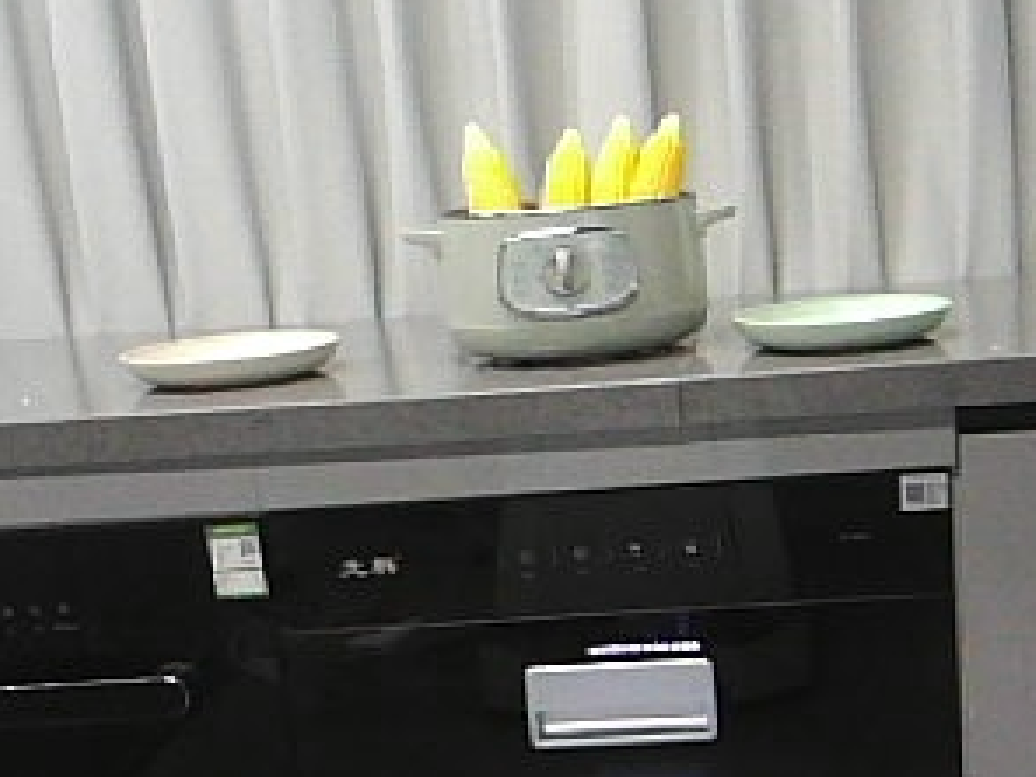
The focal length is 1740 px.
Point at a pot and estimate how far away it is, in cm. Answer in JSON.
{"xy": [544, 281], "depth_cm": 148.0}
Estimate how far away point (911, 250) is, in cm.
201.7
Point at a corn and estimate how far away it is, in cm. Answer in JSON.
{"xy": [565, 169], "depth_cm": 165.8}
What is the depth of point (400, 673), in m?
1.508
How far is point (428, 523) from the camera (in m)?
1.467
